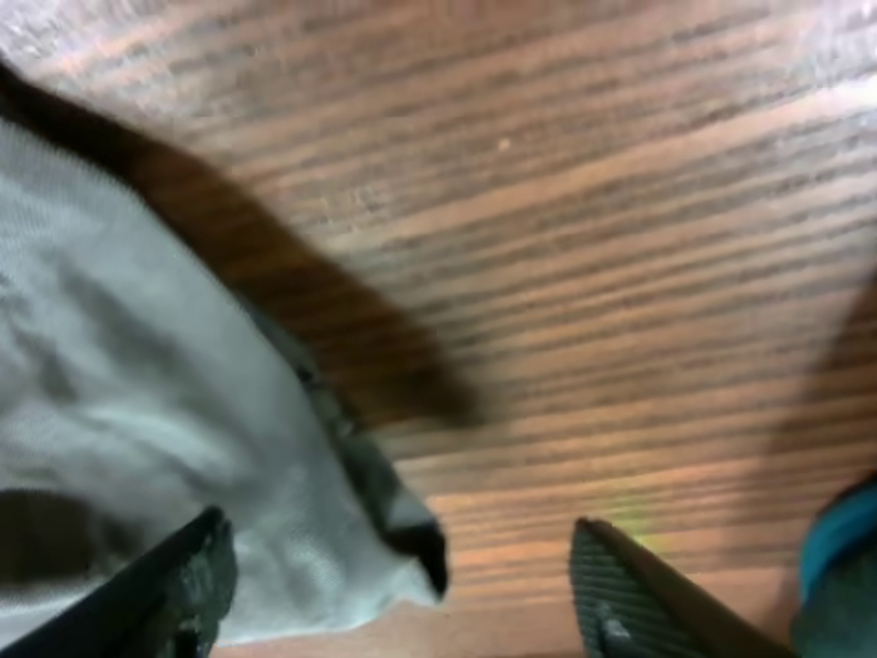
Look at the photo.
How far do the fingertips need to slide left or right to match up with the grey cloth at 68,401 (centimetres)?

left by 5.2

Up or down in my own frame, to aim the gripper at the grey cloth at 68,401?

up

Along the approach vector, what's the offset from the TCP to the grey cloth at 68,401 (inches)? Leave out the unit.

0.3

